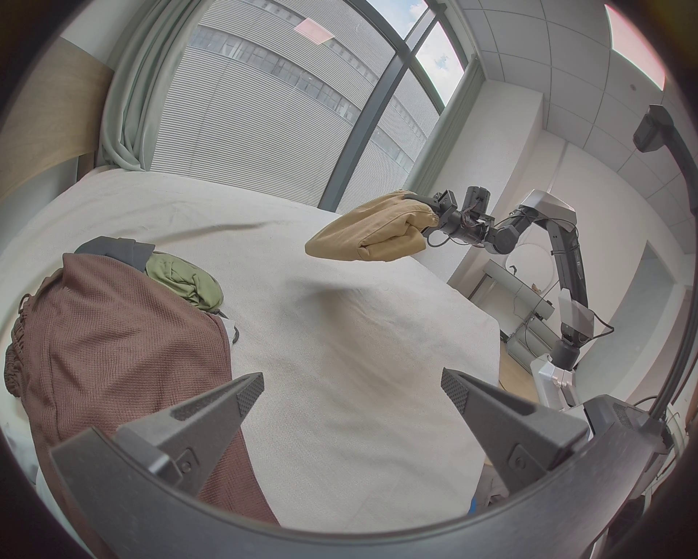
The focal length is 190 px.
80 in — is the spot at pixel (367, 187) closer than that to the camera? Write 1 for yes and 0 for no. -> 1
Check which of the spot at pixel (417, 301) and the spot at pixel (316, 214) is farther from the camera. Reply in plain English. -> That would be the spot at pixel (316, 214).
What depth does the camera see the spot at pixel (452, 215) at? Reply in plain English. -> The camera is 14.2 in from the spot at pixel (452, 215).
